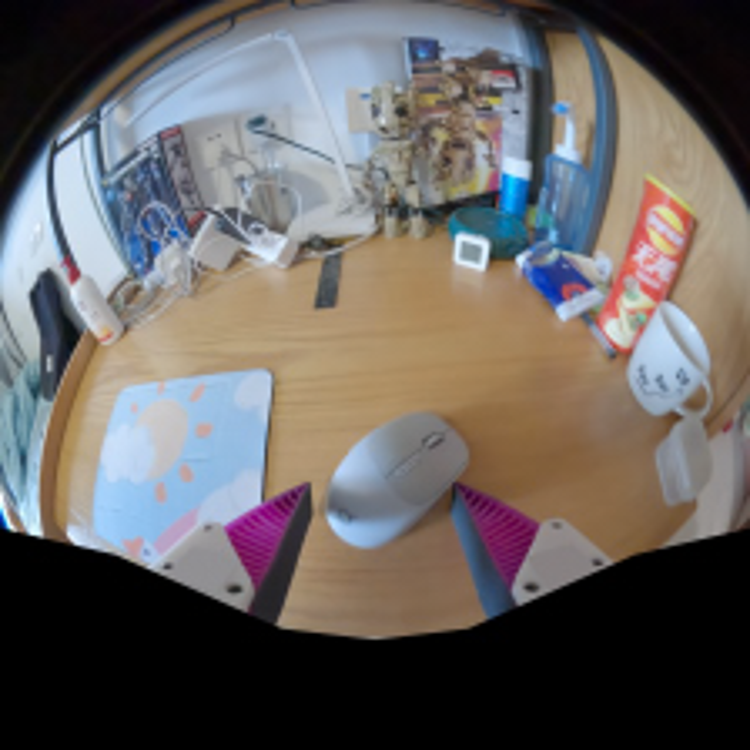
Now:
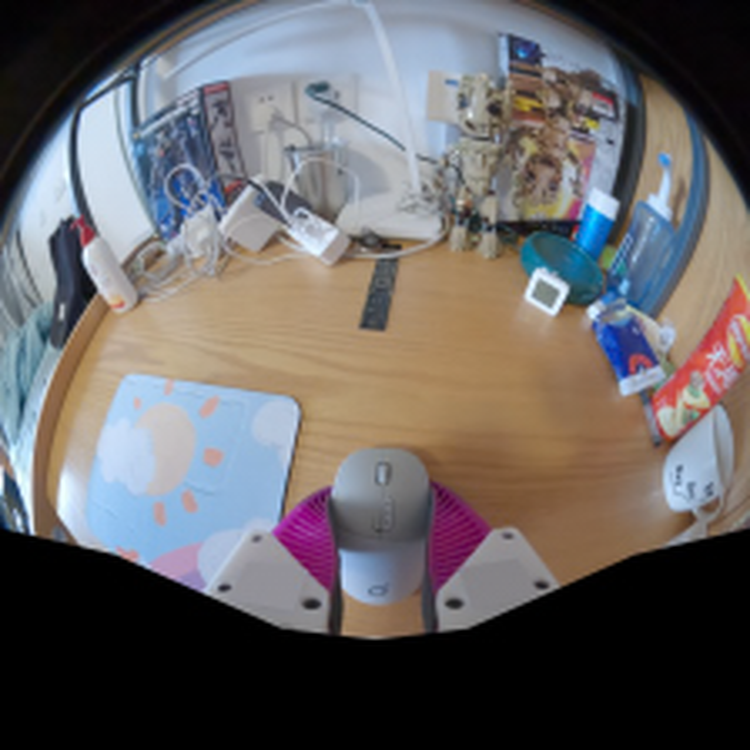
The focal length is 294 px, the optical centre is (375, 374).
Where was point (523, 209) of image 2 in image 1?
[446, 191]
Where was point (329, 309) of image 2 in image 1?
[289, 301]
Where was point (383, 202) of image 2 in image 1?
[325, 211]
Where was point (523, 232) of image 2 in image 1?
[449, 211]
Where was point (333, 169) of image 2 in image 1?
[277, 188]
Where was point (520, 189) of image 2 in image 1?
[438, 174]
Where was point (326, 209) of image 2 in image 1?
[276, 224]
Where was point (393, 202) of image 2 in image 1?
[332, 209]
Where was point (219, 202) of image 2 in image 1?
[184, 234]
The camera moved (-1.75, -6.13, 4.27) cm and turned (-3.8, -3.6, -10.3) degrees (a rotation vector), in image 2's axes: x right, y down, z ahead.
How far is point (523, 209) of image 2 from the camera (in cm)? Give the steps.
In image 1: (446, 191)
Lens distortion: too large to triangulate
Depth by eye ≈ 33.5 cm
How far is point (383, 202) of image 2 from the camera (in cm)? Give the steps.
In image 1: (325, 211)
Lens distortion: too large to triangulate
Depth by eye ≈ 39.2 cm
